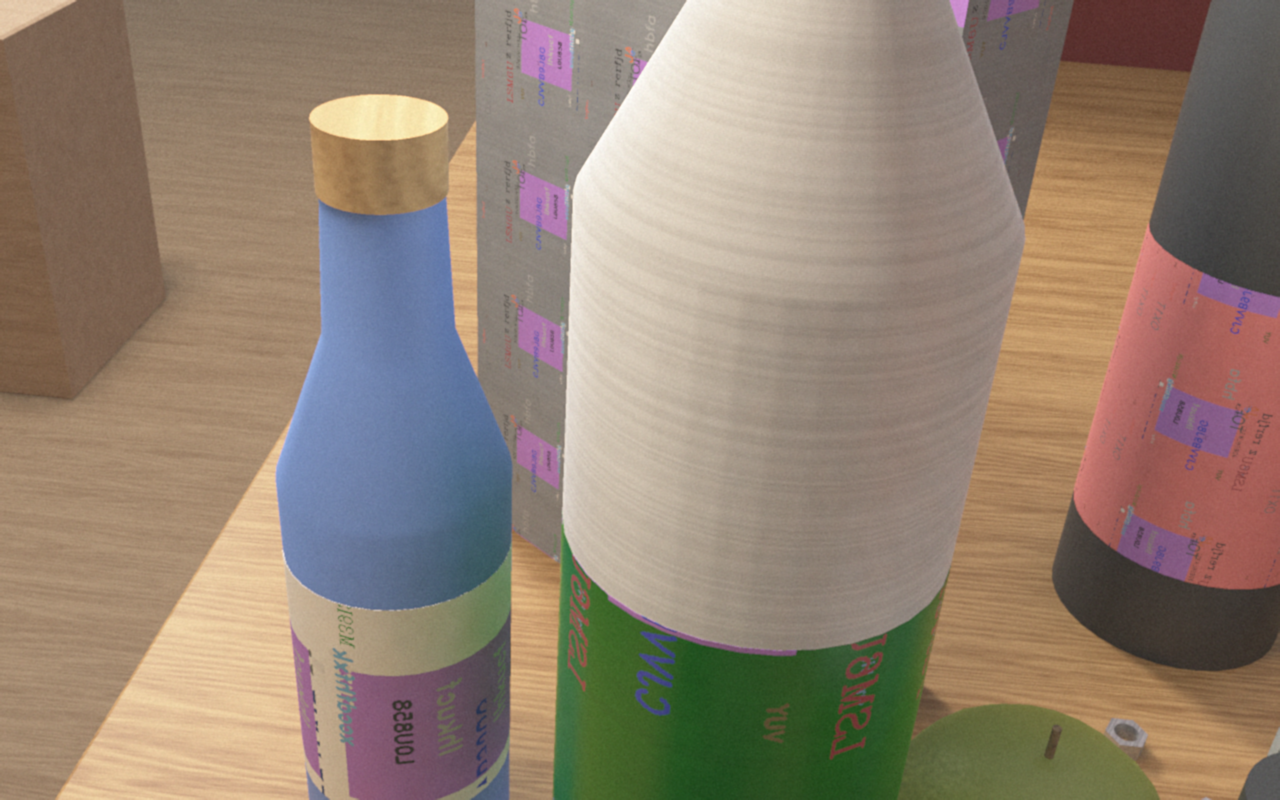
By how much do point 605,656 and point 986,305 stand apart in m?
0.109

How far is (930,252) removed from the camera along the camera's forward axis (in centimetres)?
22.2

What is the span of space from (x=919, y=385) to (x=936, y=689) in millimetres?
272

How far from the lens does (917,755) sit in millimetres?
359

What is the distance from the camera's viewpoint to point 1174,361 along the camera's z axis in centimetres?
44.5

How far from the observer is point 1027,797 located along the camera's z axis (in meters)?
0.334

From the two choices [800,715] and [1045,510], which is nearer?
[800,715]

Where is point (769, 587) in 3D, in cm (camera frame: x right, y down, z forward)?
(2.5, 3.6, 24.9)

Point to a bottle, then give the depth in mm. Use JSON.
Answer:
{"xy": [395, 486], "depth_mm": 307}

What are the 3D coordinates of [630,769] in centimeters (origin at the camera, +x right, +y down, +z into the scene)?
(-0.2, 8.2, 28.7)

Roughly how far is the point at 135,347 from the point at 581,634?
2051mm

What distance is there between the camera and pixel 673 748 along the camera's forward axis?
0.276 metres

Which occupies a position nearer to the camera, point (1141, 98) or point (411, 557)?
point (411, 557)

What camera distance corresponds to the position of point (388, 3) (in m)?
4.098

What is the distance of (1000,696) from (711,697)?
0.796ft

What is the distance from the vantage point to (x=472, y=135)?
944 mm

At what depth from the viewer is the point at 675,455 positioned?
24.1cm

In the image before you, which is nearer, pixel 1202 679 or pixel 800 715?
pixel 800 715
